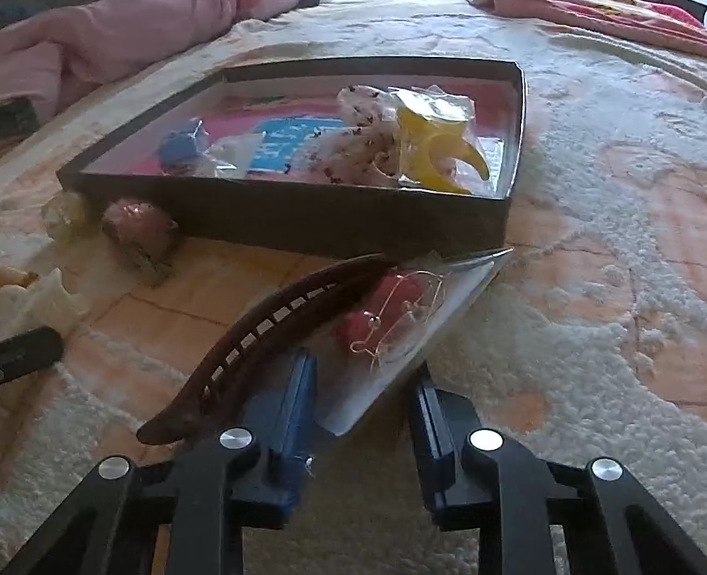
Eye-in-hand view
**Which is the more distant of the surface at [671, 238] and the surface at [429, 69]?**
surface at [429, 69]

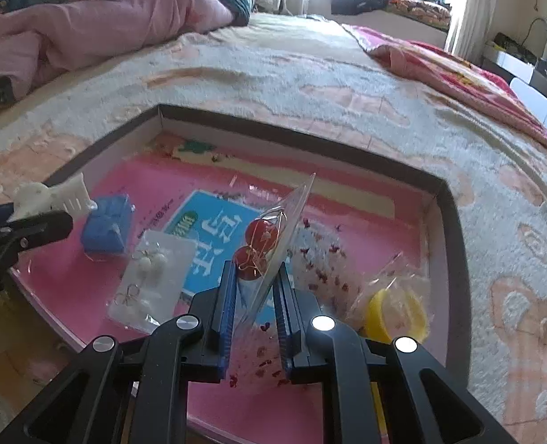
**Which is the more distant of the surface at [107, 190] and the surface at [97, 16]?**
surface at [97, 16]

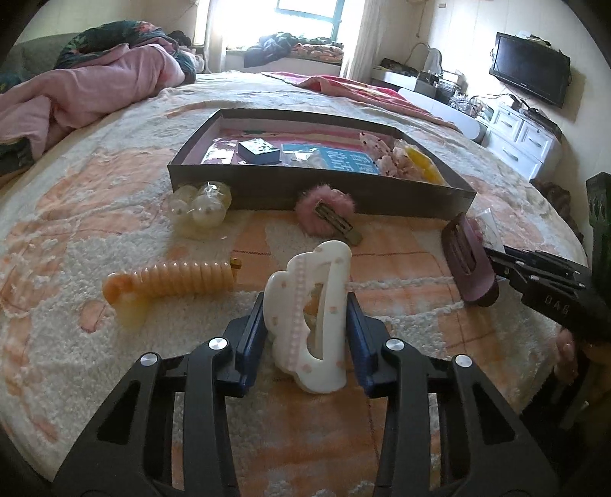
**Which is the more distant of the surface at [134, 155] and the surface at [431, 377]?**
surface at [134, 155]

